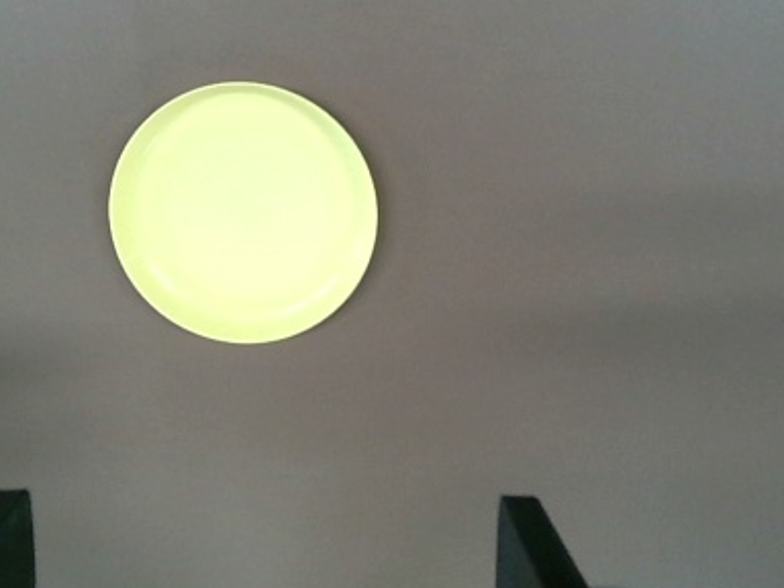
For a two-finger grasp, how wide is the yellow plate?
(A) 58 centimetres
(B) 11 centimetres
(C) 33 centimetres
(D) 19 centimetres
D
